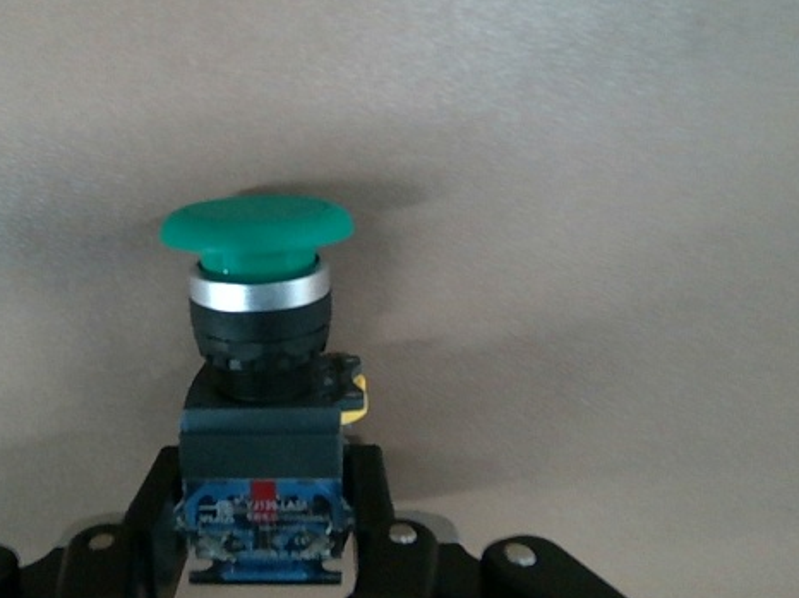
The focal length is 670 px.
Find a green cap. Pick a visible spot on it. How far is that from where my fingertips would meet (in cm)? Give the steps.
Where the fingertips would meet: pixel (269, 480), depth: about 16.4 cm
Green cap: pixel (246, 237), depth: about 12.9 cm
Ahead = object depth - fingertip depth = 12.9 - 16.4 = -3.5 cm
Right of the fingertips: about -0.2 cm
Down from the fingertips: about -6.0 cm
Distance = sqrt(ahead^2 + right^2 + down^2) = sqrt((-3.5)^2 + (-0.2)^2 + (-6.0)^2) = 6.9 cm
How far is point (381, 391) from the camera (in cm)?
16.2
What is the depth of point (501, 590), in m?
0.103
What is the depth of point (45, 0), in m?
0.149
